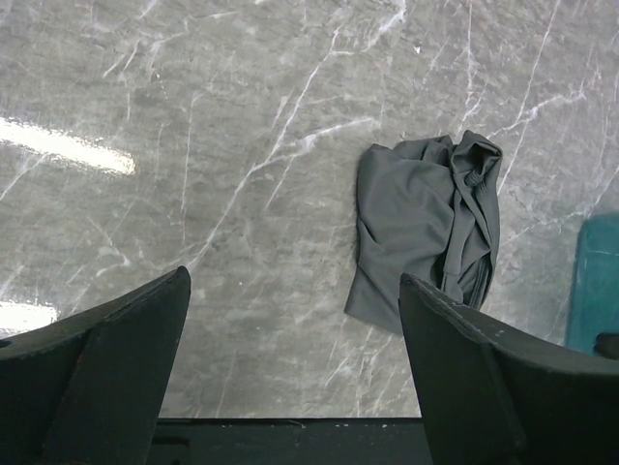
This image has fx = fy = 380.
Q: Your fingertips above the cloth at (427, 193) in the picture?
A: No.
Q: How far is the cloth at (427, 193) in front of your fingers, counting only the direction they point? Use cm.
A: Close to 19.9 cm.
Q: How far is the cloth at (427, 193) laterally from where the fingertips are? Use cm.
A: Should be 12.5 cm right.
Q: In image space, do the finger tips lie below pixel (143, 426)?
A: No.
